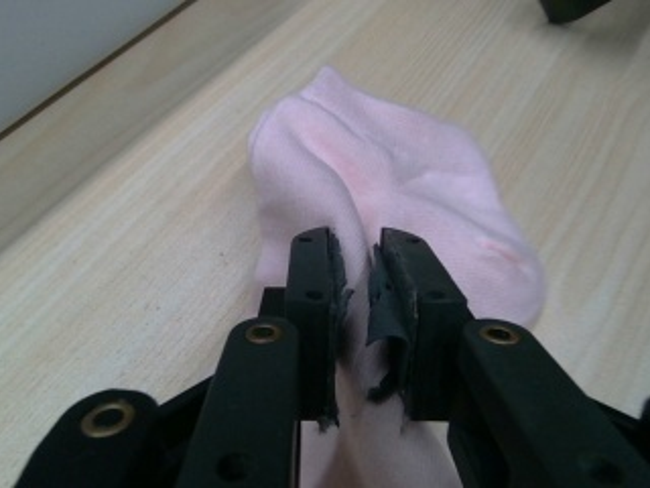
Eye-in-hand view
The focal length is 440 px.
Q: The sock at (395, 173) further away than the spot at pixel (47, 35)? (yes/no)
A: No
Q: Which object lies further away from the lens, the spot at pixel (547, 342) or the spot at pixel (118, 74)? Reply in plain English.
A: The spot at pixel (118, 74) is farther.
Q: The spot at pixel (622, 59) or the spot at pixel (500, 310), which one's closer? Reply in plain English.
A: Should be the spot at pixel (500, 310).
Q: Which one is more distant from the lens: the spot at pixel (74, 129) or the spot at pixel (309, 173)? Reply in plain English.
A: The more distant is the spot at pixel (74, 129).
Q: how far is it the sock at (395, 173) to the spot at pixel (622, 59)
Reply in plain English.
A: Somewhere around 143 mm.
